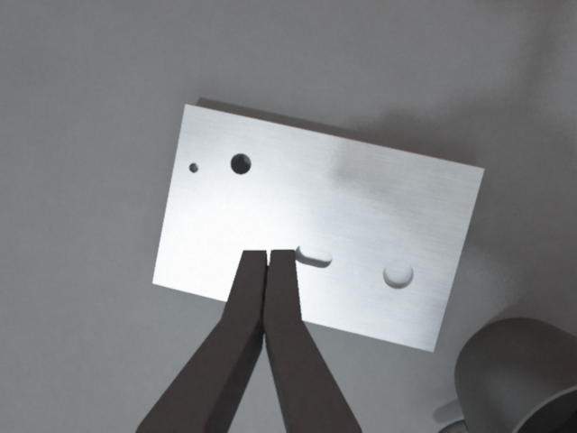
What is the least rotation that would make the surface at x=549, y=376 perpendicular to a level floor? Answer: Roughly 2°.
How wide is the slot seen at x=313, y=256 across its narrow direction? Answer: Roughly 1.2 cm.
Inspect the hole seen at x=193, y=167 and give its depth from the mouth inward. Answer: Roughly 0.8 cm.
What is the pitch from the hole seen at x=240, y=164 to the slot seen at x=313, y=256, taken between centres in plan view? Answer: Roughly 6.6 cm.
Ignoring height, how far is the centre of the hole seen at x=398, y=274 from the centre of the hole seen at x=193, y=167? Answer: Roughly 13.0 cm.
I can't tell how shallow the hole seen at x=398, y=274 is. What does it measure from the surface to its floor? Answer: Roughly 0.7 cm.
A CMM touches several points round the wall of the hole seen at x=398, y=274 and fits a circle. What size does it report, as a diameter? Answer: Roughly 1.7 cm.
